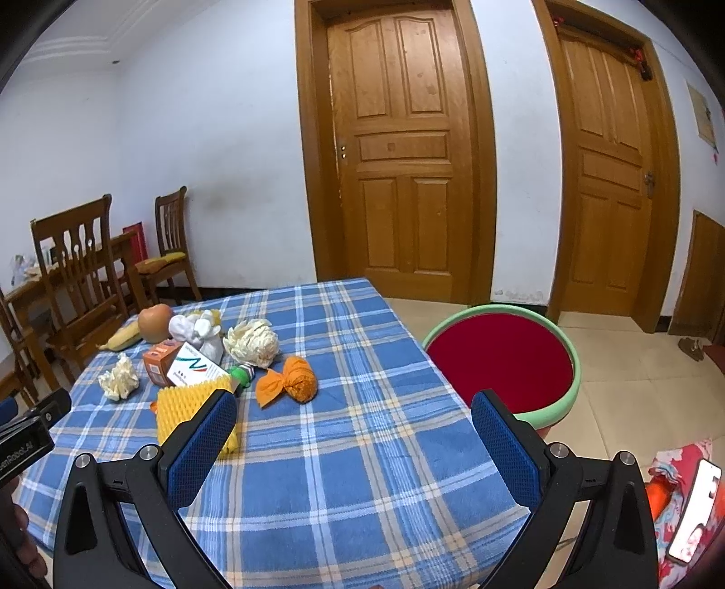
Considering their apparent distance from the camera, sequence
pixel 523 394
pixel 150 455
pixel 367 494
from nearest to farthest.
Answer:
pixel 150 455 < pixel 367 494 < pixel 523 394

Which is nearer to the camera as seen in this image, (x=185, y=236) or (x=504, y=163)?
(x=504, y=163)

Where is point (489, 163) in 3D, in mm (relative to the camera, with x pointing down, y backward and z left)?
(-675, -1061, -614)

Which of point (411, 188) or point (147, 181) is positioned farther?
point (147, 181)

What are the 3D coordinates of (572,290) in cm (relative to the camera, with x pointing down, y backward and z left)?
(-12.2, -134.2, -133.2)

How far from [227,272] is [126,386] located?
5.601 ft

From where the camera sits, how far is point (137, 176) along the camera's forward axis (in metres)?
1.638

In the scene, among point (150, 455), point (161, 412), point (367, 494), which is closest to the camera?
point (150, 455)

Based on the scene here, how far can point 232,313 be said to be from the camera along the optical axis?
1.562 feet

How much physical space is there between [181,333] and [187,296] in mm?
2037

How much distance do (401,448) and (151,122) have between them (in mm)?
2596

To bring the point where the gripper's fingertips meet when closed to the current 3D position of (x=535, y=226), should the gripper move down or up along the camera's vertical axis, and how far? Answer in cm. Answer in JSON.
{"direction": "up", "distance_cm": 44.4}

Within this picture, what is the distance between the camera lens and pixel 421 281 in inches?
65.23

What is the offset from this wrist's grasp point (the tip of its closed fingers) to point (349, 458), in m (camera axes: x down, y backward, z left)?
(0.084, -0.077, 0.007)

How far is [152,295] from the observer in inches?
56.11

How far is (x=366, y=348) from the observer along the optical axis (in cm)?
35.1

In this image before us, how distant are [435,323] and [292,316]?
1.152 metres

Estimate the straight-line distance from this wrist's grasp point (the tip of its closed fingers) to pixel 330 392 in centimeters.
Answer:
16.2

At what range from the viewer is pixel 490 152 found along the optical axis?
103.3cm

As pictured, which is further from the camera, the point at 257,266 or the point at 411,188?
the point at 257,266

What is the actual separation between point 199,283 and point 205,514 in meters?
2.133

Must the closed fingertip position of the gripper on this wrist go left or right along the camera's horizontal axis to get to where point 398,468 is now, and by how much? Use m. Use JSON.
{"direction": "right", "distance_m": 0.032}

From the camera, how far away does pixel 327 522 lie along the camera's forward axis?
15.3 cm

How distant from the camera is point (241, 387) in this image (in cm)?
29.3

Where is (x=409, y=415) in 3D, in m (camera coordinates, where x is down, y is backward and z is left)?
(0.098, -0.245, -0.049)

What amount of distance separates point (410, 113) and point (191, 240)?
1.701 metres

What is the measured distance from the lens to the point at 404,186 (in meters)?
1.449
